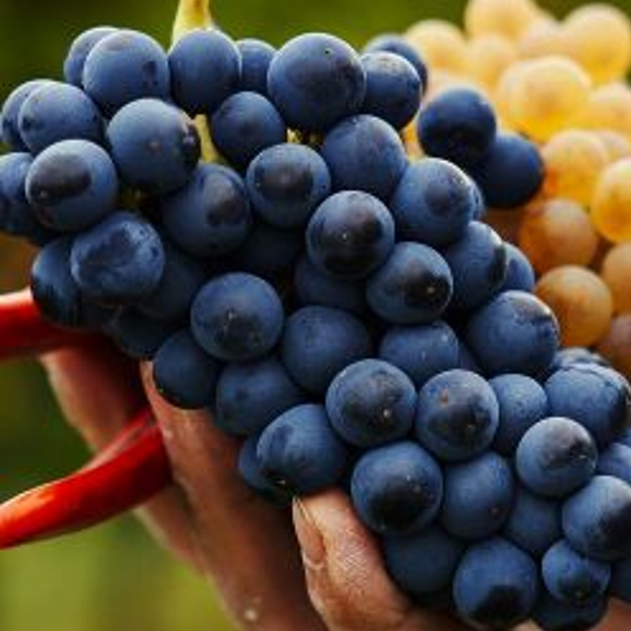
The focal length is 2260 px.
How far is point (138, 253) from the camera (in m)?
0.324
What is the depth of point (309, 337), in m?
0.334
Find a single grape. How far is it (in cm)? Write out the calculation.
Pixel: (316, 82)
Endpoints: (296, 128), (334, 36)
Span in pixels = sqrt((334 - 296)^2 + (128 - 36)^2) = 100 px
Real span: about 1.4 cm
Depth = focal length * real span / span in pixels = 2260 * 1.4 / 100 = 31.6 cm
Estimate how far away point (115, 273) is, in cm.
32.3
